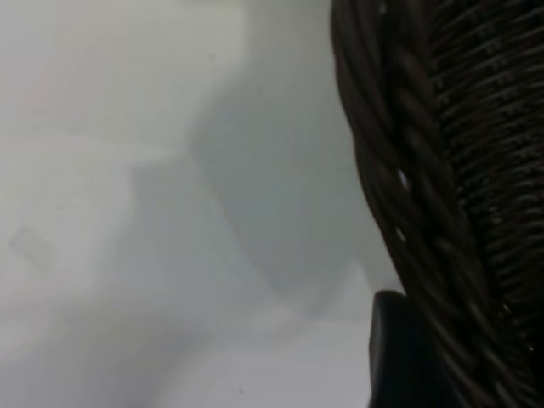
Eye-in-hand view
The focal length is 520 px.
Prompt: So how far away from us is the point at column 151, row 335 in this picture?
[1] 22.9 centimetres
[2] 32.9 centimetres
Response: 1

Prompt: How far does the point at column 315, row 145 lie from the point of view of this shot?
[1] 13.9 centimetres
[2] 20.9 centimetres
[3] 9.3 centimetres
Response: 2

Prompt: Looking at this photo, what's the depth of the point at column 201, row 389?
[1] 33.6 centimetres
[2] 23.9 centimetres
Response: 2

